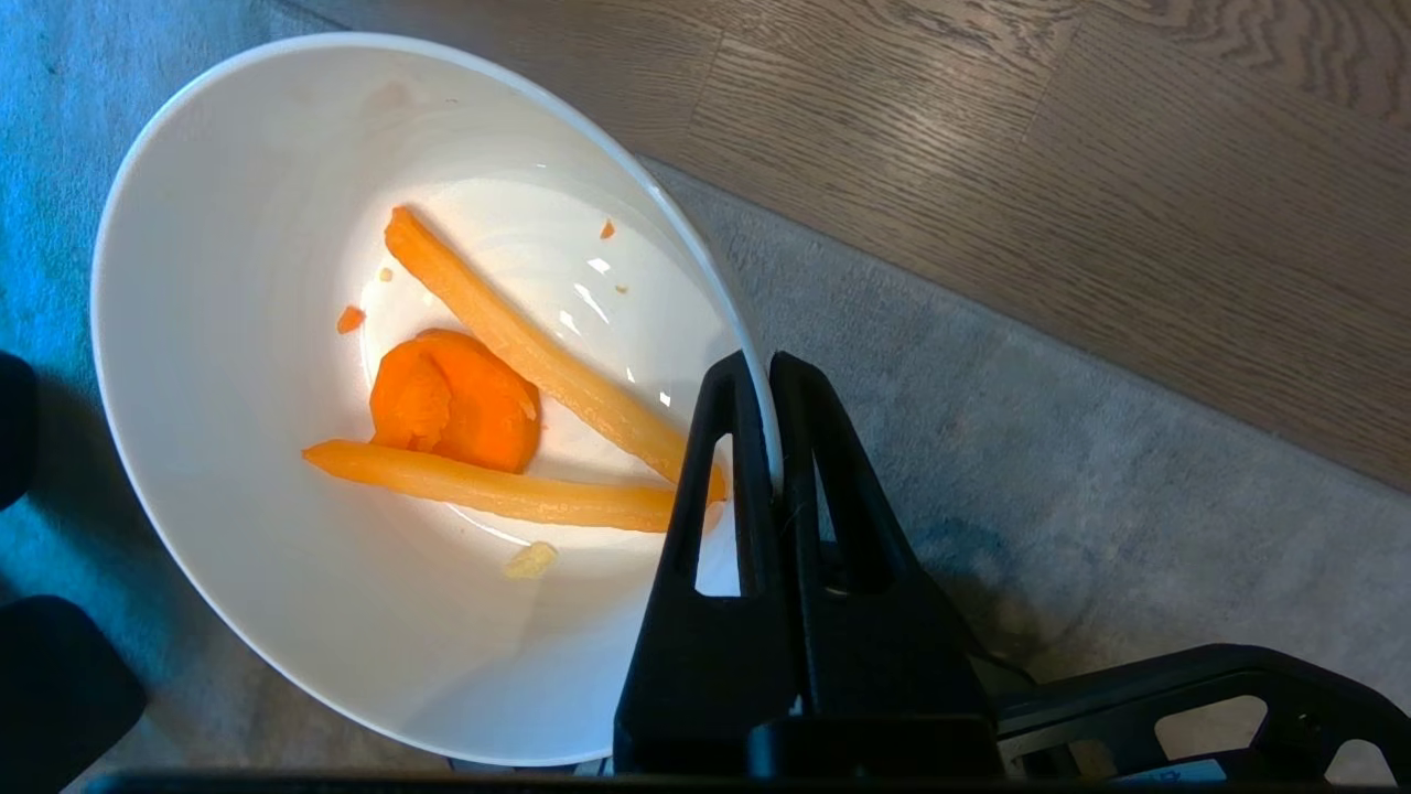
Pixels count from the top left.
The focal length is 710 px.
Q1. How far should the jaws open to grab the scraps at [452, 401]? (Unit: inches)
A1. It's about 1.4 in across.

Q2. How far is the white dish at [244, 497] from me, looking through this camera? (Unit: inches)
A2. The white dish at [244, 497] sits about 5.4 in away.

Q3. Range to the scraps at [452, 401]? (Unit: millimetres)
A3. I'd say 146 mm.

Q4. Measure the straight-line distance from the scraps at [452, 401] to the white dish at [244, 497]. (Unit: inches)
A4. 1.7 in

